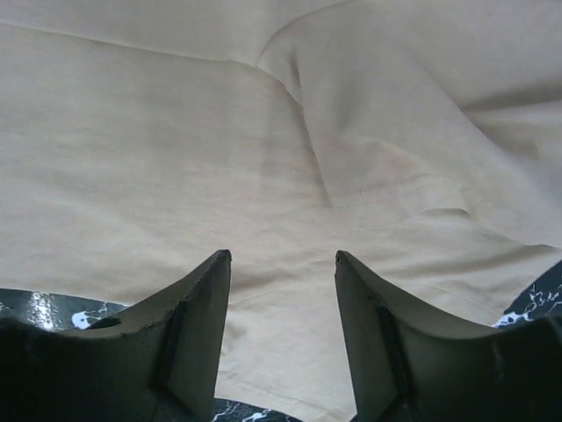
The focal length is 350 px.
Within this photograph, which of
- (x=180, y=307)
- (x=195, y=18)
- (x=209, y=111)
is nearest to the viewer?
(x=180, y=307)

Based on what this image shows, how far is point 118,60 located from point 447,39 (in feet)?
0.499

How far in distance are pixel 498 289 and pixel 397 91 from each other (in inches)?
6.81

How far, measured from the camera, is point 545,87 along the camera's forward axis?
177mm

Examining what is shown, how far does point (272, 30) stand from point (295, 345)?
0.212 meters

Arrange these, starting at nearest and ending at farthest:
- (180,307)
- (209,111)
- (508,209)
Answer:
(180,307)
(209,111)
(508,209)

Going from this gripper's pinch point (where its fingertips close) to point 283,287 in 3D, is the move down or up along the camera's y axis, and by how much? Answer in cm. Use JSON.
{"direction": "down", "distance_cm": 2.8}

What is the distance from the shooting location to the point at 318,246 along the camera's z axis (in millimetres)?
215

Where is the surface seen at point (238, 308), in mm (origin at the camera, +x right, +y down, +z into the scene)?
(-31, 63, 234)

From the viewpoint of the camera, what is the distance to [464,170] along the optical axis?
189 millimetres

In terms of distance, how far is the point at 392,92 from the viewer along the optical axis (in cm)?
17.1

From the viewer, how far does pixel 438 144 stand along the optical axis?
7.16 inches

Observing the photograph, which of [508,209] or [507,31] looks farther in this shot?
[508,209]

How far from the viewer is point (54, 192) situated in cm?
18.0

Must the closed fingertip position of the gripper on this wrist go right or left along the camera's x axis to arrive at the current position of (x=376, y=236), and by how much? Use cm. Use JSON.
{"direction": "right", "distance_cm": 5.9}

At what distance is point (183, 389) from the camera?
0.271 feet

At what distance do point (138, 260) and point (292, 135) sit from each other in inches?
4.66

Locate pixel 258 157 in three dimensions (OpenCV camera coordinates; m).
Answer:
(-0.014, -0.030, 0.182)

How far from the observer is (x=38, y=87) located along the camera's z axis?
0.154 m

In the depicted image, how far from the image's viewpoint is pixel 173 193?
18.7 centimetres

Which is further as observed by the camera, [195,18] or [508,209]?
[508,209]

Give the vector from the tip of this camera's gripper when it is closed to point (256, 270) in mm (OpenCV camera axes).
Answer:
(-16, 16, 70)

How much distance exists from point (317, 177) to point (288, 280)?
0.246 ft

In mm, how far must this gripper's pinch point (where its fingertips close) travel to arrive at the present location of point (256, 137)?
66

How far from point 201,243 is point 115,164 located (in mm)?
64

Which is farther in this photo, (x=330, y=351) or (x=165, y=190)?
(x=330, y=351)

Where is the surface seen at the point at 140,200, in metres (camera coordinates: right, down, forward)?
(-0.078, -0.008, 0.187)
